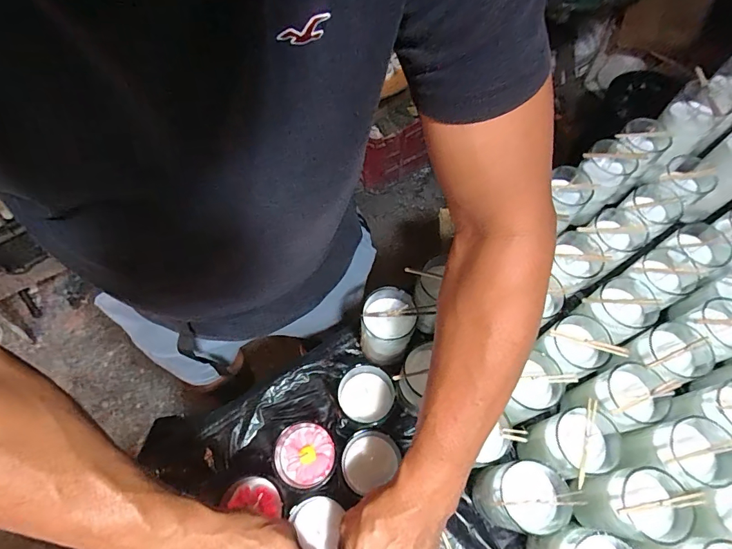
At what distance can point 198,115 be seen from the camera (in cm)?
23.7

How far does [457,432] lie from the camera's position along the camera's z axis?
12.92 inches

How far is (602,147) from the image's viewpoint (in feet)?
1.961

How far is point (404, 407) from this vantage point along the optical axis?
0.552 metres

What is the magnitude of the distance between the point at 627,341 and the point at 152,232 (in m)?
0.520

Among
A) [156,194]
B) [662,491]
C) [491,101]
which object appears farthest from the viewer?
[662,491]

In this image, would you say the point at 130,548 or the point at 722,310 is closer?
the point at 130,548

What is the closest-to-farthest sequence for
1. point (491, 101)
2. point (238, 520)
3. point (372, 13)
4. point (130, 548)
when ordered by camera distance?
point (372, 13)
point (491, 101)
point (130, 548)
point (238, 520)

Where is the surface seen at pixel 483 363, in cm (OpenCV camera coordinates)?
(9.0, 6.8, 31.4)

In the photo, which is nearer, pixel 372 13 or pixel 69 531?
pixel 372 13

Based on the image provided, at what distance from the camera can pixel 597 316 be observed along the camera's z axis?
20.00 inches

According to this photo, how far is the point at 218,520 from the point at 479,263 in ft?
0.973

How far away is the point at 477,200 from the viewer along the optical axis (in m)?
0.297

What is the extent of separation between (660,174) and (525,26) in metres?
0.476

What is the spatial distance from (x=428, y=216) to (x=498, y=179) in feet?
4.093

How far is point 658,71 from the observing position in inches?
53.81

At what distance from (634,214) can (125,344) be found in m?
1.402

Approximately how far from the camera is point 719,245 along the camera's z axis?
54.1 centimetres

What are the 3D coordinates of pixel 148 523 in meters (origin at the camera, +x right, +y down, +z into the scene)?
(-0.163, 0.187, 0.308)

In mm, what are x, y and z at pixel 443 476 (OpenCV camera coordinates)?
(63, 165, 336)

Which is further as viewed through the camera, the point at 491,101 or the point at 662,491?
the point at 662,491

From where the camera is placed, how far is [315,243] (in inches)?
15.17

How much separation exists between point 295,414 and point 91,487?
27.7cm
